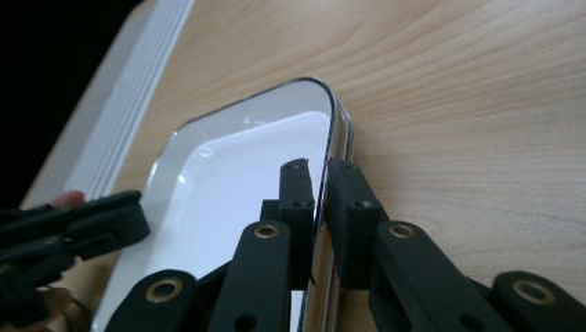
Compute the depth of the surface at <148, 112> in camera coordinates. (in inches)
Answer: 13.7 inches
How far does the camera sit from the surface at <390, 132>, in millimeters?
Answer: 147 millimeters
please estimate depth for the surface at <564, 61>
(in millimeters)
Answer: 115 millimeters
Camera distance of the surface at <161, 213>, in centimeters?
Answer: 21.1 centimeters
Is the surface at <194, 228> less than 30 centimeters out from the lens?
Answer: yes
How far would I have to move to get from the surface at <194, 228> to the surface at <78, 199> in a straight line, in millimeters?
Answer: 92 millimeters
